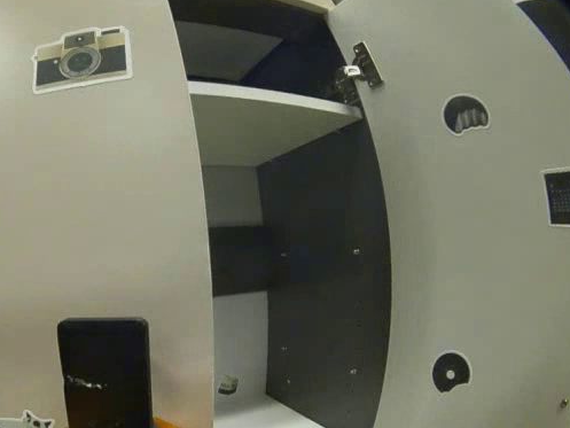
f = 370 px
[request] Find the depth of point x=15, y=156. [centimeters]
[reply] 10.8 cm
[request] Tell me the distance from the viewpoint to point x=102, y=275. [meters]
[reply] 0.115 m
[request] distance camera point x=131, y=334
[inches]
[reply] 3.6 in
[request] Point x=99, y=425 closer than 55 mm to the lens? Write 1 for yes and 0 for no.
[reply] 0
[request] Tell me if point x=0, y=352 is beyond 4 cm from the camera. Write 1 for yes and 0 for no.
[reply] 1
